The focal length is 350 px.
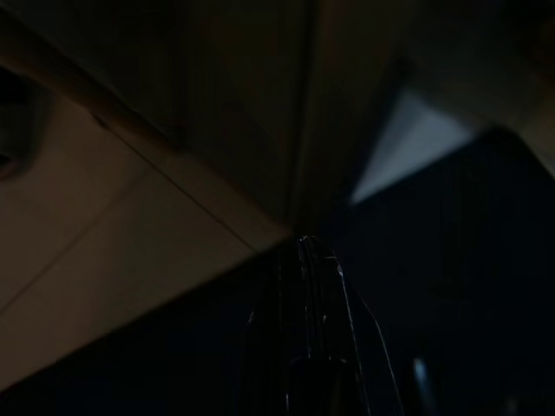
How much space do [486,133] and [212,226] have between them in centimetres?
67.1

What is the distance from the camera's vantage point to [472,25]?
0.913 metres

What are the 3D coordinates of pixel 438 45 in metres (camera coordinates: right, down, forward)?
(0.409, -0.419, 0.892)

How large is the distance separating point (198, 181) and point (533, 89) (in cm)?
84.3

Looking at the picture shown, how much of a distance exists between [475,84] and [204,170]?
693 mm

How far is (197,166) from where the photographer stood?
2.712 feet

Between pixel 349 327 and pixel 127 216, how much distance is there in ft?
2.665

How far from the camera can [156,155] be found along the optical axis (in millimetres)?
843

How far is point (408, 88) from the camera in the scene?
2.813 feet

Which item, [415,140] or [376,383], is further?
[415,140]

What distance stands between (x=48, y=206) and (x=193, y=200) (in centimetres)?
34.1

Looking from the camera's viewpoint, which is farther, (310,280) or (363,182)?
(363,182)

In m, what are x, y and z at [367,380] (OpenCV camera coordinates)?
(0.016, 0.031, 0.063)

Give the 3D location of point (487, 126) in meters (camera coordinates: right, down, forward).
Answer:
(0.495, -0.195, 0.827)

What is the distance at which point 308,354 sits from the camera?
2.67 inches

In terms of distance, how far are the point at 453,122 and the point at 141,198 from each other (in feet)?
2.468

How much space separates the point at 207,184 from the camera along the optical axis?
80.8 centimetres

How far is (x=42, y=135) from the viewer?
2.770 ft

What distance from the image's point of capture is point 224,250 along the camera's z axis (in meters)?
0.745

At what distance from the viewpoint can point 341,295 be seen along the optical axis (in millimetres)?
78

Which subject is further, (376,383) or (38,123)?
(38,123)
